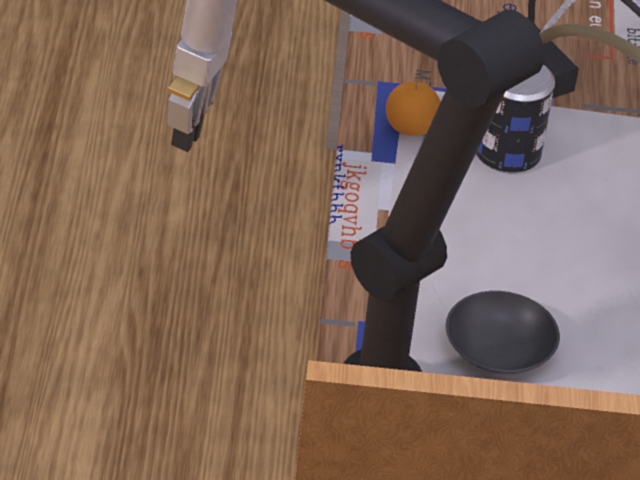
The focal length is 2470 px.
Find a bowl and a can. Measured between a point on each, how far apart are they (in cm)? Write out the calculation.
Bowl: pixel (502, 332), depth ≈ 249.7 cm
Can: pixel (519, 126), depth ≈ 263.4 cm
Difference in the image plane ≈ 21.6 cm
Depth difference = 263.4 - 249.7 = 13.7 cm
Distance = sqrt(difference in the image plane^2 + depth difference^2) = sqrt(21.6^2 + 13.7^2) = 25.6 cm
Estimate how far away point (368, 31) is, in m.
2.85
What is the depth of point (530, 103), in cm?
261.3
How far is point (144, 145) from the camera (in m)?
3.83
